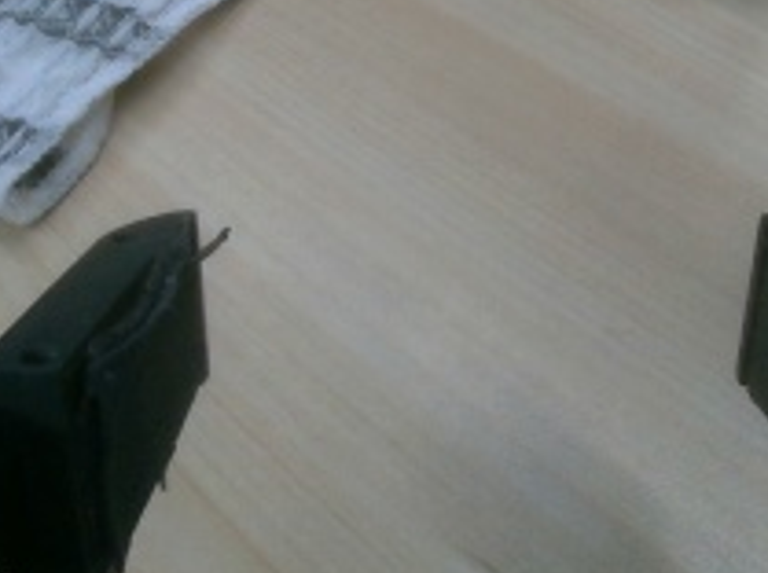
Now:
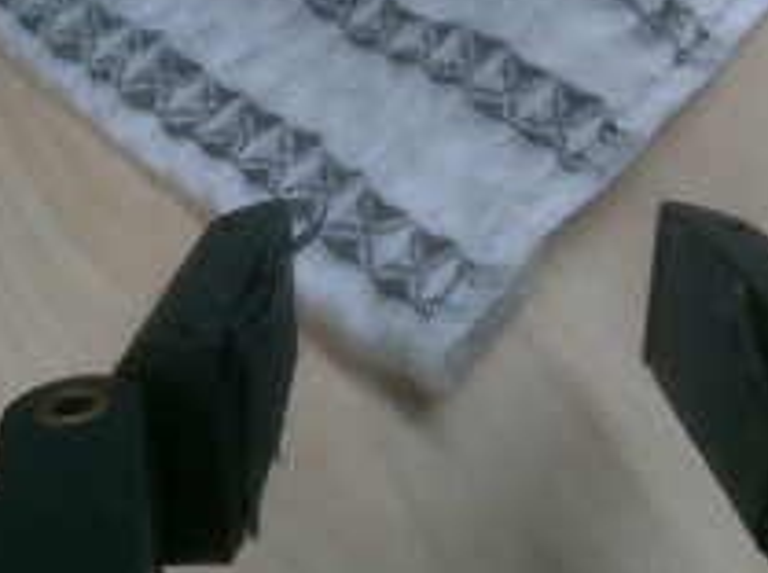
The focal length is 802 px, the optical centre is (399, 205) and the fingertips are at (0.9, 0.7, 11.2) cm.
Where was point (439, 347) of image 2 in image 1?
[5, 182]
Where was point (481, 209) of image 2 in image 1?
[46, 96]
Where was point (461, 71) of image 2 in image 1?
[37, 13]
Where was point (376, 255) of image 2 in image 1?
out of view
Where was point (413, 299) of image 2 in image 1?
out of view
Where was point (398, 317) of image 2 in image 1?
out of view
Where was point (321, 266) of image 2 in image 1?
out of view
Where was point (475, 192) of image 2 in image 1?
[45, 88]
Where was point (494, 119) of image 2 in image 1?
[58, 38]
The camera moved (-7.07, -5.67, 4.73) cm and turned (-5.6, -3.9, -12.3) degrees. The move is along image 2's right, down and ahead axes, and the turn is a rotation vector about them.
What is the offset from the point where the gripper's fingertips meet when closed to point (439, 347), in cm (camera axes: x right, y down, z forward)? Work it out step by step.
Same point in image 1: (5, 182)
Lens distortion: small
Without the rotation = (5, 182) rotated by (5.6, 3.9, 12.3) degrees = (88, 29)
Parallax in x = 88 - 439 = -351 px
Pixels from centre = 88 - 399 = -311 px
Depth = (focal length * move right - pixels from centre * move ahead) / parallax = (802 * (-7.07) - (-311) * 4.73) / (-351) = (-5670.14 - (-1471.03)) / (-351) = -4199.11 / (-351) = 12.0 cm
Right of the camera = (x - centre x) * depth / focal length = (439 - 399) * 12.0 / 802 = 0.6 cm
Down from the camera = (y - centre y) * depth / focal length = (347 - 205) * 12.0 / 802 = 2.1 cm
Offset = (right, down, depth) - fingertips = (0.6, 2.1, 12.0) - (0.9, 0.7, 11.2) = (-0.3, 1.4, 0.8) cm
Would closing now pinch that exact spot? maybe
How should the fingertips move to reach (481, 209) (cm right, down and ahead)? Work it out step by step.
Same point in image 1: (46, 96)
Lens distortion: small
Without the rotation = (46, 96) rotated by (5.6, 3.9, 12.3) degrees = (141, -48)
Parallax in x = 141 - 481 = -340 px
Pixels from centre = 141 - 399 = -258 px
Depth = (focal length * move right - pixels from centre * move ahead) / parallax = (802 * (-7.07) - (-258) * 4.73) / (-340) = (-5670.14 - (-1220.34)) / (-340) = -4449.8 / (-340) = 13.1 cm
Right of the camera = (x - centre x) * depth / focal length = (481 - 399) * 13.1 / 802 = 1.3 cm
Down from the camera = (y - centre y) * depth / focal length = (209 - 205) * 13.1 / 802 = 0.1 cm
Offset = (right, down, depth) - fingertips = (1.3, 0.1, 13.1) - (0.9, 0.7, 11.2) = (0.4, -0.6, 1.9) cm
Would closing now pinch that exact spot? no
